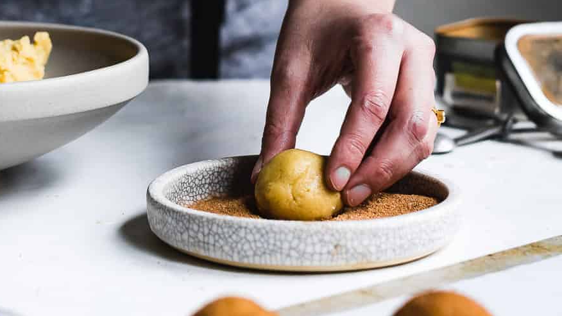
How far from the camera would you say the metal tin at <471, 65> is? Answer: 40.1 inches.
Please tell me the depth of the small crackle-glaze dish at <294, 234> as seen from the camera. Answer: 29.7 inches.
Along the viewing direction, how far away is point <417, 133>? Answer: 32.2 inches.
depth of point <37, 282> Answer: 30.1 inches.
